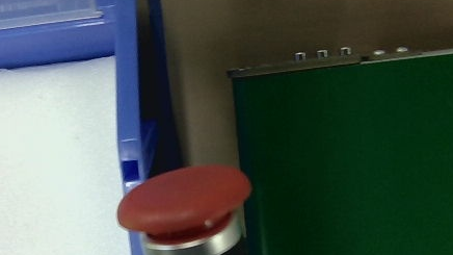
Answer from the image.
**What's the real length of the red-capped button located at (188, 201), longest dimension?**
I'd say 4.2 centimeters.

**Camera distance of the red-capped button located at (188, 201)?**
About 14.4 centimeters.

